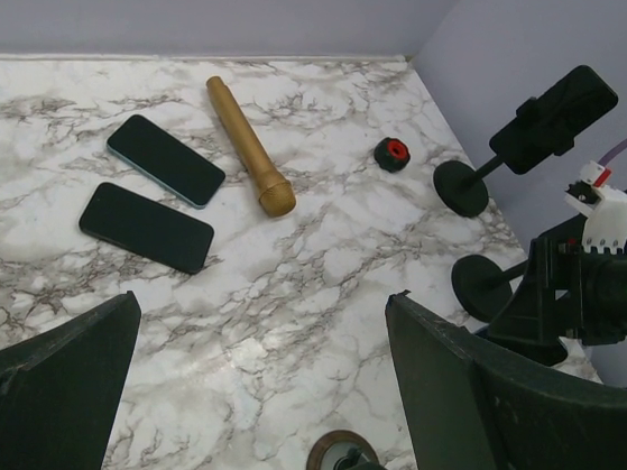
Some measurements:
Work out how far the phone located at (140, 144) is from the camera's viewpoint. I need it in cm. Answer: Approx. 56.1 cm.
Need the phone located at (140, 144)'s length. I need it in cm. Answer: Approx. 14.4 cm.
